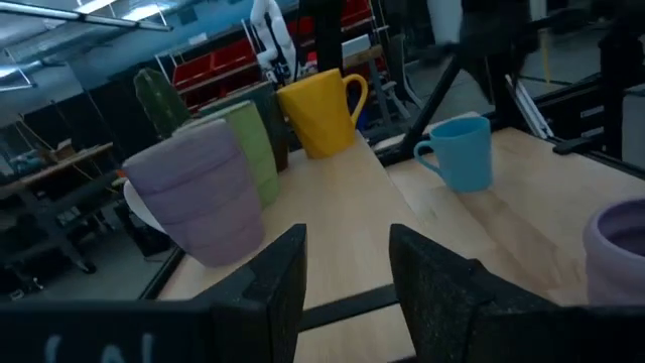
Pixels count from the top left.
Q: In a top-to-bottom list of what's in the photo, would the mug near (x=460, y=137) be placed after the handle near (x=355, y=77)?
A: yes
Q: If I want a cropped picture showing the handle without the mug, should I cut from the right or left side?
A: right
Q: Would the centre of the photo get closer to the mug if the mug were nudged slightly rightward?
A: no
